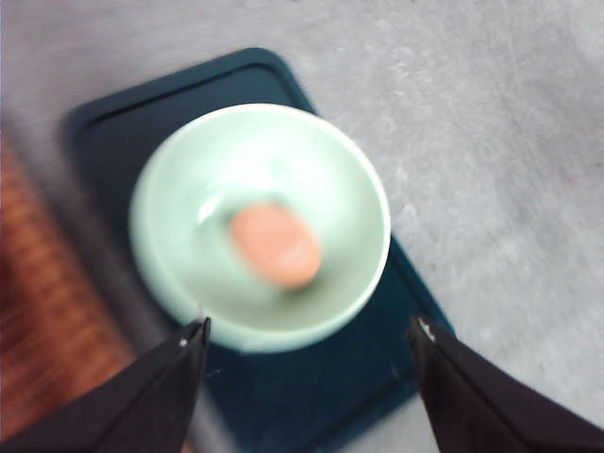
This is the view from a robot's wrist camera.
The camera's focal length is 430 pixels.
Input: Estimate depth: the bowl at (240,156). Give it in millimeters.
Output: 271 mm
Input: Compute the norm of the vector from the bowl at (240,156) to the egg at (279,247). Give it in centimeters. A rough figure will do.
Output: 6 cm
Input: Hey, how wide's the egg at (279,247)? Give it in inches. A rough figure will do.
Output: 2 in
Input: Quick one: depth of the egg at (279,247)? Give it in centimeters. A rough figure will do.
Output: 28 cm
